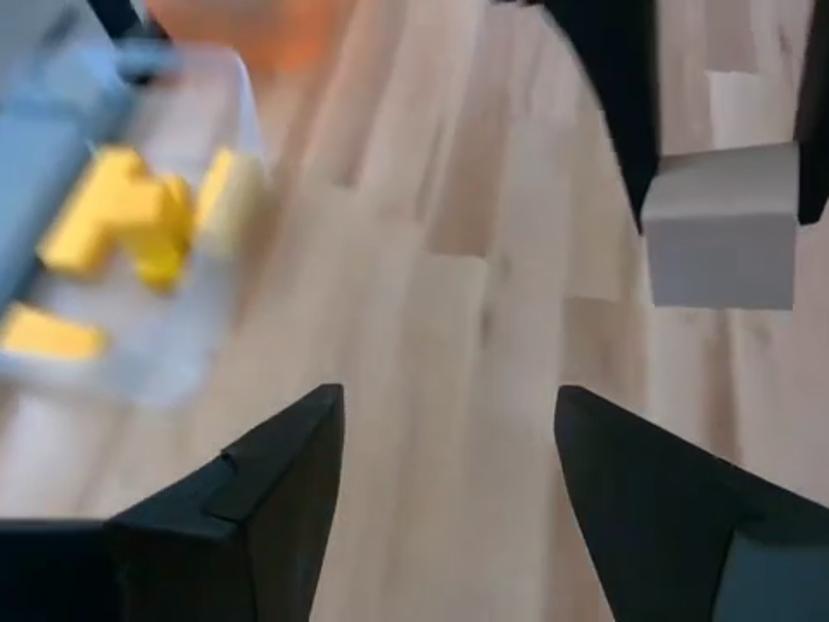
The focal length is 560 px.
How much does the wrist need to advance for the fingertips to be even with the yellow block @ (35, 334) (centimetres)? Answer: Approx. 18.9 cm.
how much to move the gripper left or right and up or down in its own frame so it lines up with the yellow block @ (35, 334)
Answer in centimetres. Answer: Left by 21.9 cm / down by 5.9 cm.
